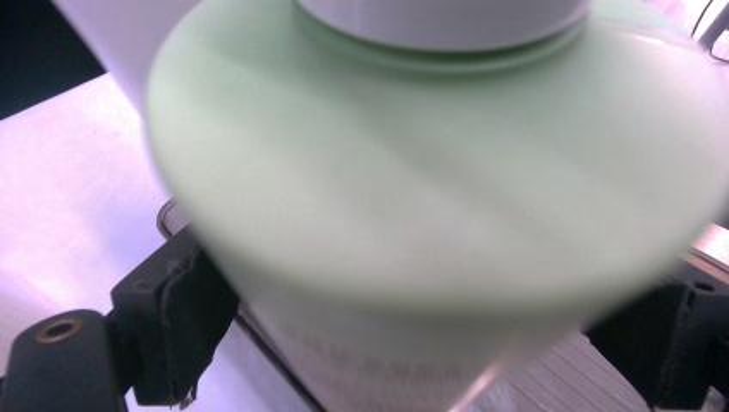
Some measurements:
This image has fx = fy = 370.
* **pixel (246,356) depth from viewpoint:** 8.0 inches
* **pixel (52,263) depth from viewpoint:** 9.4 inches
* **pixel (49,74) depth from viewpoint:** 14.3 inches
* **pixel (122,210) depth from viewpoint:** 10.4 inches
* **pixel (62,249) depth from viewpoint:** 9.6 inches
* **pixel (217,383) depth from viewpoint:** 7.7 inches
